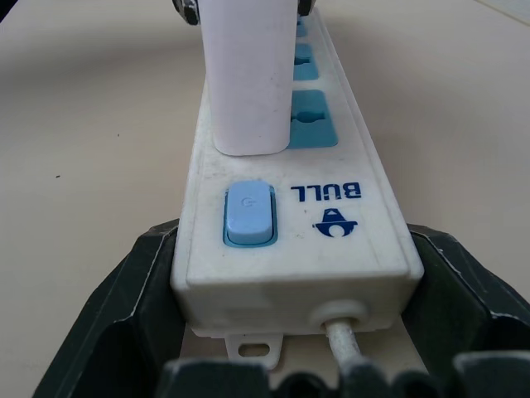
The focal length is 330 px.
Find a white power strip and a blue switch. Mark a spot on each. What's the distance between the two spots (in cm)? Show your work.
White power strip: pixel (289, 206), depth ≈ 8.0 cm
Blue switch: pixel (248, 214), depth ≈ 7.6 cm
Offset in the image plane ≈ 1.0 cm
Depth offset = 8.0 - 7.6 = 0.4 cm
Straight-line distance = √(offset in the image plane² + depth offset²) = √(1.0² + 0.4²) = 1.1 cm
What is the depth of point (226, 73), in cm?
7.7
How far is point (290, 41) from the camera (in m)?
0.073
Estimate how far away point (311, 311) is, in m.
0.075
